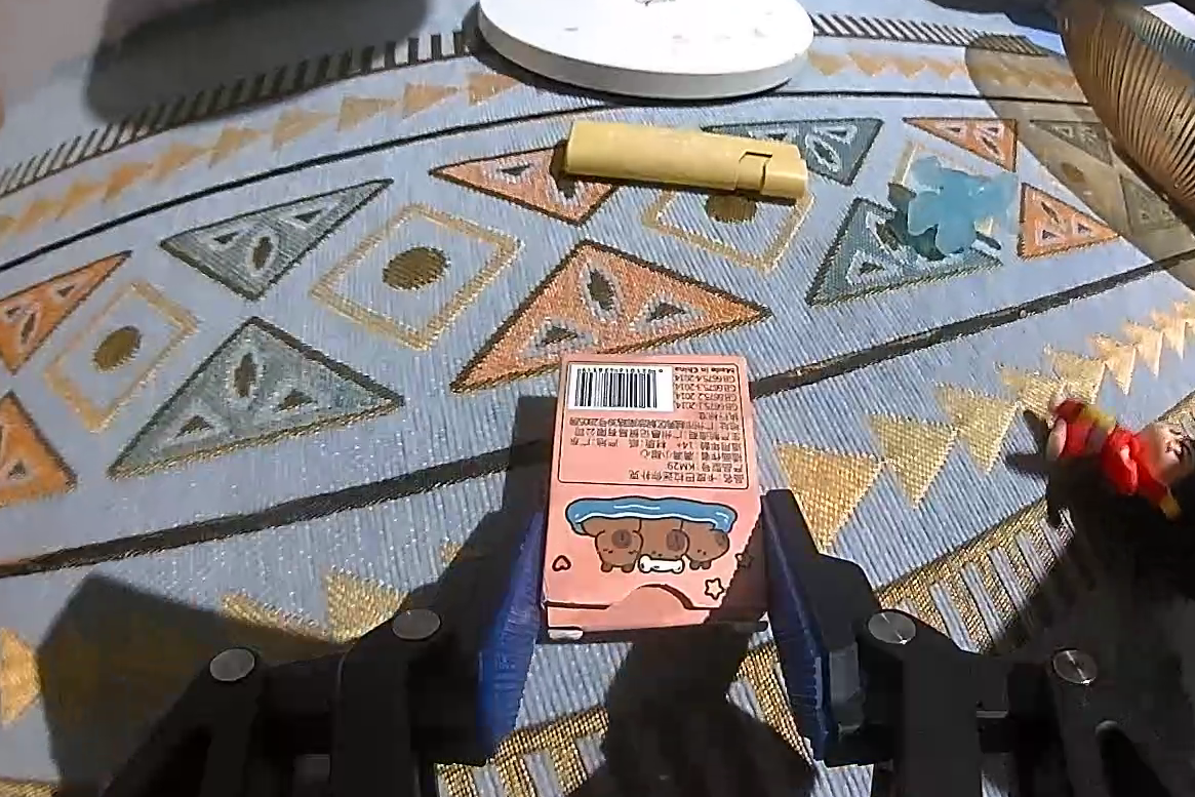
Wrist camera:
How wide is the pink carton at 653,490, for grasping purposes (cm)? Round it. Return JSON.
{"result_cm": 4}
